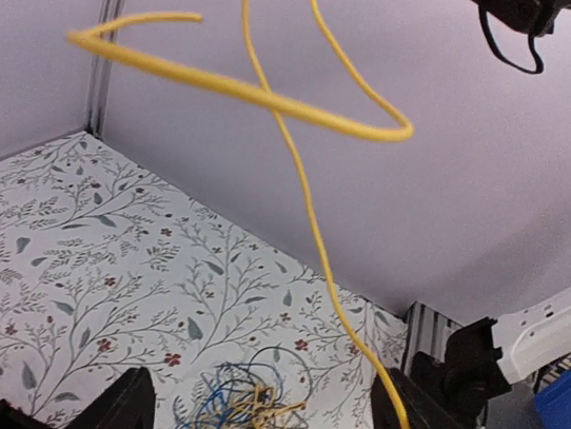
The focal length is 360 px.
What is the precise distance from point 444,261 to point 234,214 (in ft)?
1.228

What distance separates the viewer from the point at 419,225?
0.530 m

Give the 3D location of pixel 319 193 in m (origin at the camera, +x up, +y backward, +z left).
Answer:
(0.033, -0.572, -0.055)

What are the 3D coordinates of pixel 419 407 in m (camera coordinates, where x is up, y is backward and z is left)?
(-0.044, -0.070, -0.031)

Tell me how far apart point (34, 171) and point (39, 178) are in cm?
2.4

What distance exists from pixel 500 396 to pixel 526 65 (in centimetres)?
49.0

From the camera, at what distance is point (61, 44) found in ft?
1.653

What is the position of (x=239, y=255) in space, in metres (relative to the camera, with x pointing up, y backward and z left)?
(-0.061, -0.525, 0.067)

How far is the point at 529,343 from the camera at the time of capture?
0.285 meters

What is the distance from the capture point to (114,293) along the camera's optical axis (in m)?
0.387

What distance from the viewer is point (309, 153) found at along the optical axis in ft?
1.802

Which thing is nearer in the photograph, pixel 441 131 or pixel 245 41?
pixel 441 131

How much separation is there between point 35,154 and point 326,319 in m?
0.555

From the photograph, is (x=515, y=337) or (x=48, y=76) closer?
(x=515, y=337)

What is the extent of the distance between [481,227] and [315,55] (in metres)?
0.355

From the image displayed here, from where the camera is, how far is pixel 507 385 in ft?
0.978

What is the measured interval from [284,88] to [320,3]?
0.139 m

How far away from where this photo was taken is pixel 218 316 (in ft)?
1.384

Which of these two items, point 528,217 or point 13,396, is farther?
point 528,217

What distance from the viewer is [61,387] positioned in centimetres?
27.2

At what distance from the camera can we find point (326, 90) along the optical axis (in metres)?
0.497

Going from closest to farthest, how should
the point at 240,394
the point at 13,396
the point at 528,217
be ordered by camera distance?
the point at 13,396
the point at 240,394
the point at 528,217

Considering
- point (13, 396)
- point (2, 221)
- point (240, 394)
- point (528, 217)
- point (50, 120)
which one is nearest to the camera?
point (13, 396)
